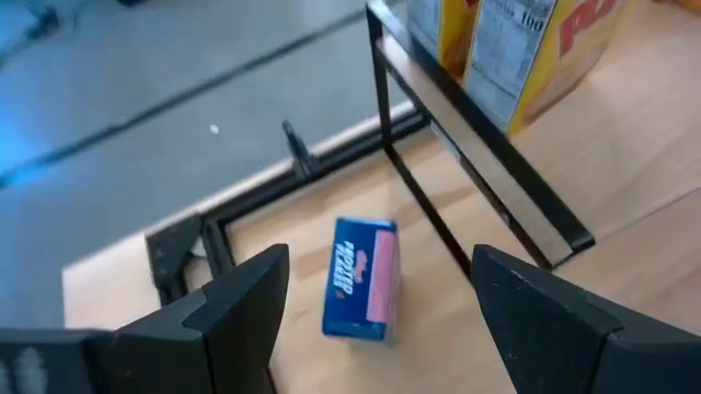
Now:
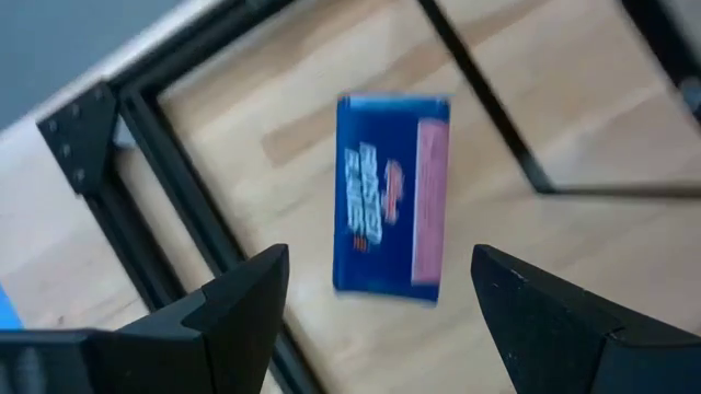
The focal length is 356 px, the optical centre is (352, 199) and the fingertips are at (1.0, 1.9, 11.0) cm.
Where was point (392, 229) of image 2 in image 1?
[358, 286]
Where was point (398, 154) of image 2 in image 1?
[364, 247]
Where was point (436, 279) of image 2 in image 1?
[382, 320]
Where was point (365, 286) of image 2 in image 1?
[341, 320]
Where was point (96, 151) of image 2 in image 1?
[178, 257]
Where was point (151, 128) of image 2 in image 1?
[218, 246]
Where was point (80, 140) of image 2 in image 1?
[169, 249]
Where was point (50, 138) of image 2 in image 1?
[151, 246]
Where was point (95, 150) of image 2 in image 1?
[178, 256]
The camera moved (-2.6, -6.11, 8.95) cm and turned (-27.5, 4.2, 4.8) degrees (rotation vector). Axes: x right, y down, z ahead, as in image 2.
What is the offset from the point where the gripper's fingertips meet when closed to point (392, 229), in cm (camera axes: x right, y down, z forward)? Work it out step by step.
Match in image 1: (358, 286)
Lens distortion: small
Corrected for the turn = (358, 286) rotated by (27.5, -4.2, -4.8) degrees = (331, 112)
Parallax in y = 112 − 229 = -117 px
Pixels from centre = 112 − 199 = -87 px
Depth = (focal length × move down − pixels from centre × move ahead) ÷ parallax = (356 × (-6.11) − (-87) × 8.95) ÷ (-117) = (-2175.16 − (-778.65)) ÷ (-117) = -1396.51 ÷ (-117) = 11.9 cm
Right of the camera = (x − centre x) × depth ÷ focal length = (392 − 352) × 11.9 ÷ 356 = 1.3 cm
Down from the camera = (y − centre y) × depth ÷ focal length = (229 − 199) × 11.9 ÷ 356 = 1.0 cm
Offset = (right, down, depth) − fingertips = (1.3, 1.0, 11.9) − (1.0, 1.9, 11.0) = (0.3, -0.9, 0.9) cm
Between the fingers? maybe
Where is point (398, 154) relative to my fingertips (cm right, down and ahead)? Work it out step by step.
Match in image 1: (364, 247)
Lens distortion: small
Corrected for the turn = (364, 247) rotated by (27.5, -4.2, -4.8) degrees = (334, 71)
Parallax in y = 71 − 154 = -83 px
Pixels from centre = 71 − 199 = -128 px
Depth = (focal length × move down − pixels from centre × move ahead) ÷ parallax = (356 × (-6.11) − (-128) × 8.95) ÷ (-83) = (-2175.16 − (-1145.6)) ÷ (-83) = -1029.56 ÷ (-83) = 12.4 cm
Right of the camera = (x − centre x) × depth ÷ focal length = (398 − 352) × 12.4 ÷ 356 = 1.6 cm
Down from the camera = (y − centre y) × depth ÷ focal length = (154 − 199) × 12.4 ÷ 356 = -1.6 cm
Offset = (right, down, depth) − fingertips = (1.6, -1.6, 12.4) − (1.0, 1.9, 11.0) = (0.6, -3.5, 1.4) cm
Between the fingers? no
